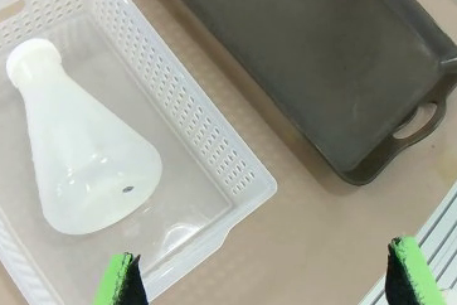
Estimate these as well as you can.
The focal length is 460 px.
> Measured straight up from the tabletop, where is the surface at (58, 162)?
~8.3 centimetres.
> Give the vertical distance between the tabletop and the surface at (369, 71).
~0.0 centimetres.
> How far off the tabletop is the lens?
~41.3 centimetres.
